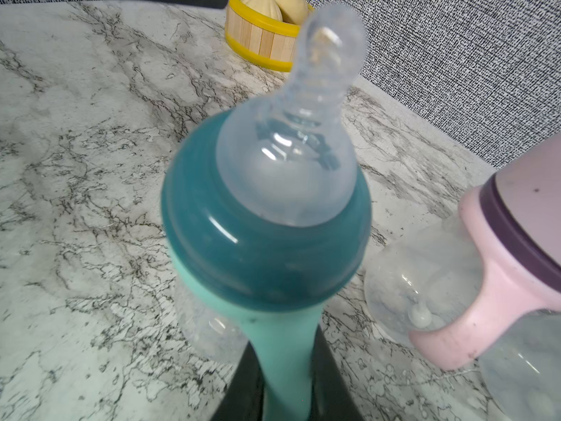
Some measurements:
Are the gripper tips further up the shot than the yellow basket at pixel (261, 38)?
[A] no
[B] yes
[A] no

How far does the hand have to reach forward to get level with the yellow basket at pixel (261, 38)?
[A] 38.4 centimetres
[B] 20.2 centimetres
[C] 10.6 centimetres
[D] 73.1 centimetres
[A] 38.4 centimetres

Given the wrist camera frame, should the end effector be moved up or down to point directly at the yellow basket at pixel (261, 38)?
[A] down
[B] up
[B] up

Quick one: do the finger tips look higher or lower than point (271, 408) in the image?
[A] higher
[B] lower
[A] higher

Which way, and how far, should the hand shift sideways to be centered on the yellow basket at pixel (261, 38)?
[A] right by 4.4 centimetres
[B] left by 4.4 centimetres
[B] left by 4.4 centimetres

